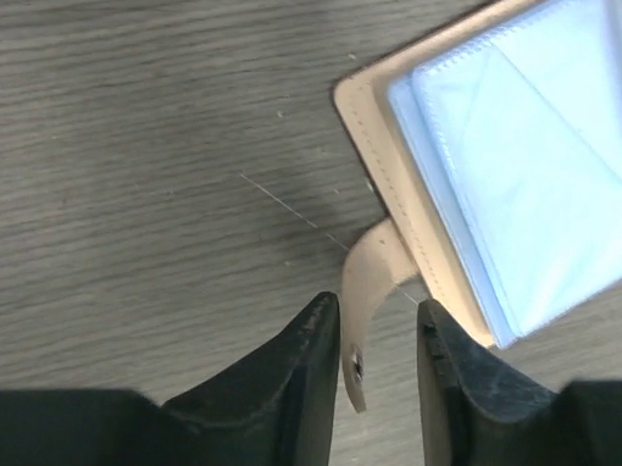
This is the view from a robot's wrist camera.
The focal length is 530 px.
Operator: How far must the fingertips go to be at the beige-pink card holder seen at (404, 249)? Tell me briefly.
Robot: 2.1 centimeters.
